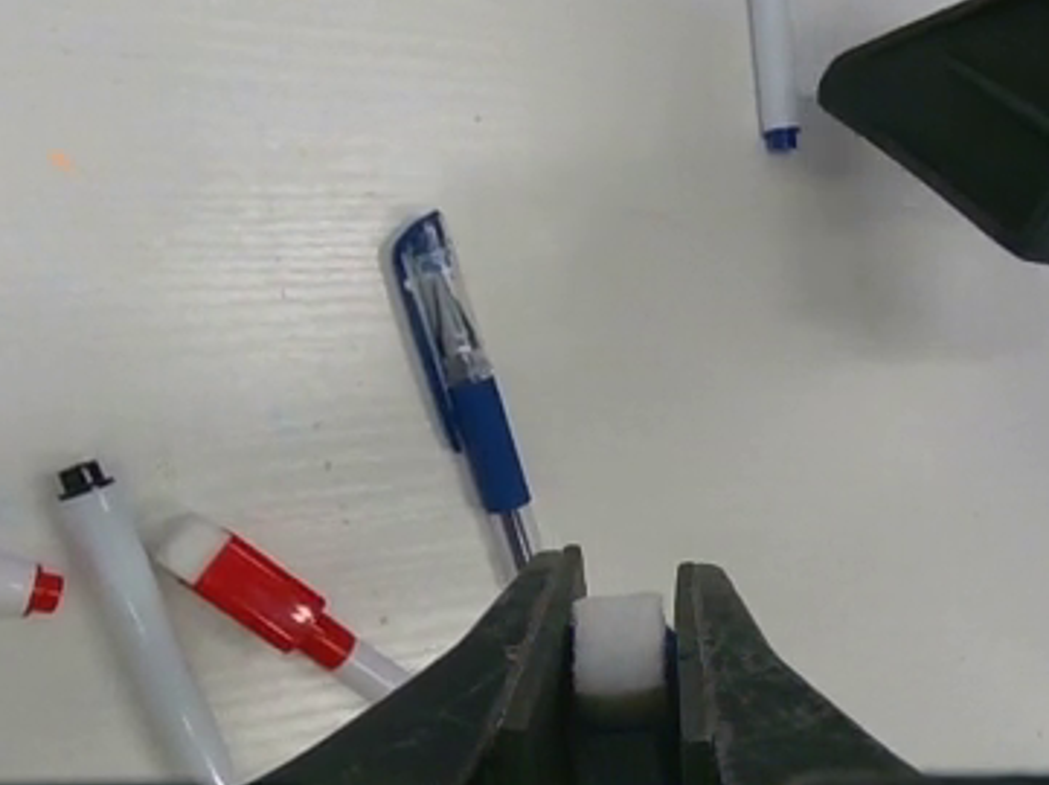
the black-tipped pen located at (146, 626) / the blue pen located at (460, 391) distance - 8 cm
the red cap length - 3 cm
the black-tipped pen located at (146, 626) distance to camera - 21 cm
